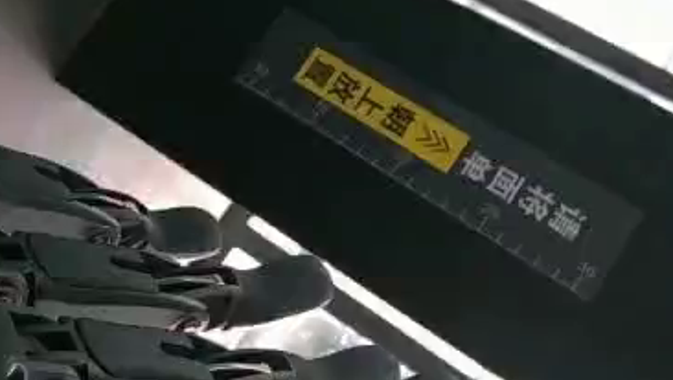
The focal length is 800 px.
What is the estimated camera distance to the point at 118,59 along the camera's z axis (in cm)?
41.7

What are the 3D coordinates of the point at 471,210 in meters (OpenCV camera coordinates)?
(0.062, 0.008, 0.376)

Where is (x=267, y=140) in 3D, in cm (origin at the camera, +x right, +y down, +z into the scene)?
(-3.5, -2.5, 39.7)

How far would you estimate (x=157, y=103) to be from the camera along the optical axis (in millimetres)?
409

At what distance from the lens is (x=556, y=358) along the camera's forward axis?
14.06 inches

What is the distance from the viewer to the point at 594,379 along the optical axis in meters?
0.353

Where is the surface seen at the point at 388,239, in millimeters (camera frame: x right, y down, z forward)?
(24, 22, 379)

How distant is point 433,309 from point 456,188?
57mm

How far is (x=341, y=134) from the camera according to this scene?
39.3cm

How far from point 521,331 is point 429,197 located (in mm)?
72

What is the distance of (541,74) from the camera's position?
1.258ft

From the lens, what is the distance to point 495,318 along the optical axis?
1.197 ft

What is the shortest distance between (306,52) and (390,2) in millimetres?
50

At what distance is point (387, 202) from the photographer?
382 millimetres

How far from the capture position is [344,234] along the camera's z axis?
0.382 metres

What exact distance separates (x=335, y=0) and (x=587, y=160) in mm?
147
